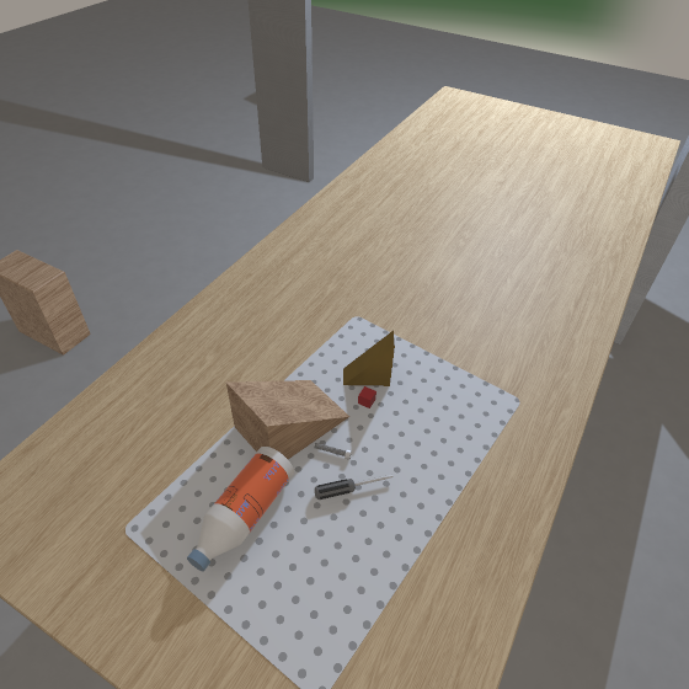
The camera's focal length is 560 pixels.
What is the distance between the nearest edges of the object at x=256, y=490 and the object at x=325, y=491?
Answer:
approx. 3.9 cm
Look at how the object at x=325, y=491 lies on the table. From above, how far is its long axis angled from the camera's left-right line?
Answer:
approx. 15 degrees
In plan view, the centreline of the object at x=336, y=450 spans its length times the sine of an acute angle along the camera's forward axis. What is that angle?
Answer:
approx. 17 degrees
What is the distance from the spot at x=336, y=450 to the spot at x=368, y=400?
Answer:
approx. 11.3 cm
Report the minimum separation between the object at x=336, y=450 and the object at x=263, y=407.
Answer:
approx. 0.8 cm
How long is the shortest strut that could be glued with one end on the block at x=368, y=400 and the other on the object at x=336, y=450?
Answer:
approx. 10.0 cm
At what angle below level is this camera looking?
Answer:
approx. 45 degrees
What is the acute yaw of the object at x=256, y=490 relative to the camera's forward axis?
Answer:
approx. 29 degrees
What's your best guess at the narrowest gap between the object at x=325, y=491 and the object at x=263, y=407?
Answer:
approx. 7.3 cm
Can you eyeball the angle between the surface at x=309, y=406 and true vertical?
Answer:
approx. 55 degrees
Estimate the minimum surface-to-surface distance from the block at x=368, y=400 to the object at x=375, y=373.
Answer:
approx. 2.1 cm
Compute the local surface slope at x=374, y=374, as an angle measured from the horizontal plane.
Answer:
approx. 90 degrees
